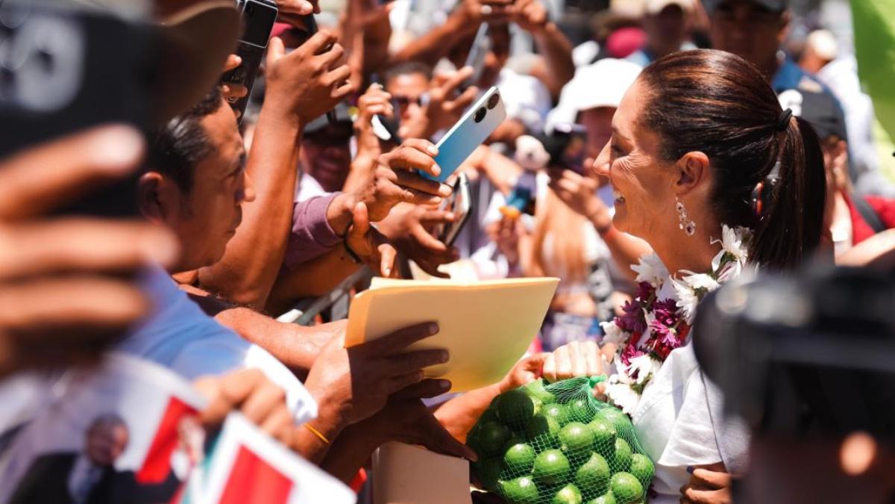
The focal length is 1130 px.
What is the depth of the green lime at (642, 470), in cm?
237.1
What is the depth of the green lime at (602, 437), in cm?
237.3
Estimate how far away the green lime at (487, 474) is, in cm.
241.8
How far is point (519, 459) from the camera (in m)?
2.365
